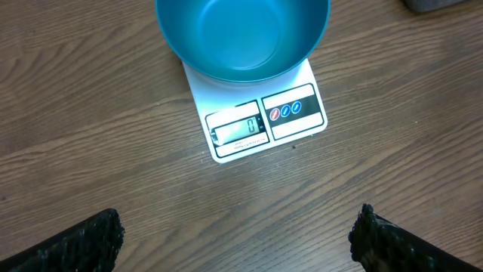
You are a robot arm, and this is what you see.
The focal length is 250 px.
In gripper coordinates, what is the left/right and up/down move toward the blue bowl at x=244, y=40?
It's 0.2 cm right and 4.7 cm up in the gripper's frame.
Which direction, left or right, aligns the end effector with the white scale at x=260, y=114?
Should be right.
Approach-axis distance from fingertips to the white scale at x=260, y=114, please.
It's 21.4 cm.
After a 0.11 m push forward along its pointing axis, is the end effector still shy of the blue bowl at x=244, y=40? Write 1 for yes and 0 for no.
1
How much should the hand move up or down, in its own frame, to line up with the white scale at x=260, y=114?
Move the gripper 3.7 cm down.
